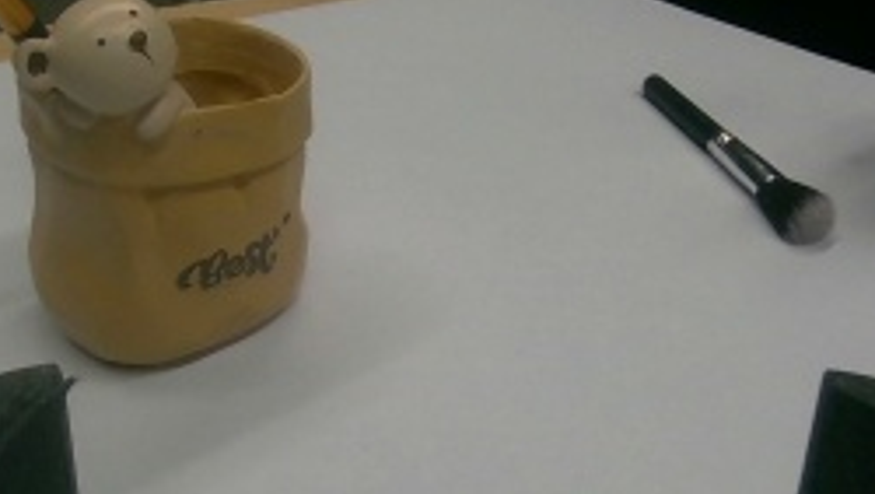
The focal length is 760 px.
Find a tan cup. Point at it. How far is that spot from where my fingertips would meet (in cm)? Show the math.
Where the fingertips would meet: pixel (431, 402), depth ≈ 11.2 cm
Tan cup: pixel (166, 225), depth ≈ 19.4 cm
Ahead = object depth − fingertip depth = 19.4 − 11.2 = 8.2 cm
Right of the fingertips ≈ -6.0 cm
Down from the fingertips ≈ -4.0 cm
Straight-line distance = √(ahead² + right² + down²) = √(8.2² + (-6.0)² + (-4.0)²) = 10.9 cm
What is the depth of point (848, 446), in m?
0.082
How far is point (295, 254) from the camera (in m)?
0.236
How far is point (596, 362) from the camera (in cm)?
24.7
